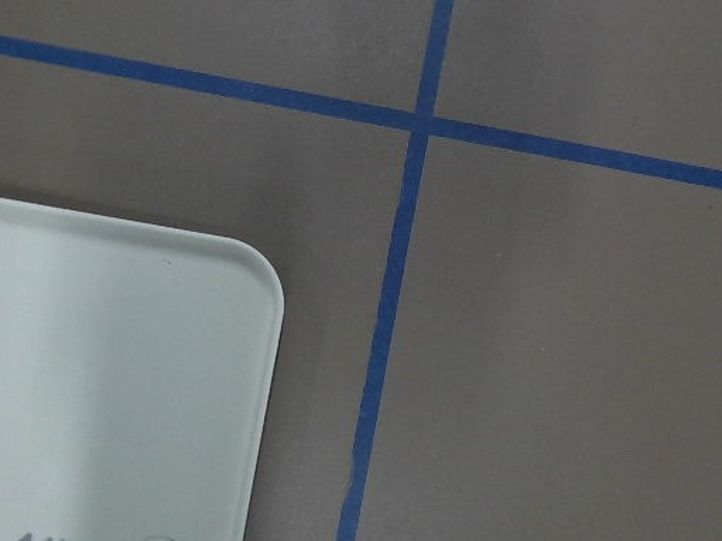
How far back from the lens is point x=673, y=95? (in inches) Roughly 14.1 inches
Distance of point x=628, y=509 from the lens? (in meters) Roughly 0.352 meters
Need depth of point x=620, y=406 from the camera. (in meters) Roughly 0.353 meters
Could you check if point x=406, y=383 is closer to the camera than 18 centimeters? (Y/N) N
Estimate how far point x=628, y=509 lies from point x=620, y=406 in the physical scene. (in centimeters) Roughly 5.6 centimeters
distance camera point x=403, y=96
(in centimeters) Roughly 35.2 centimeters
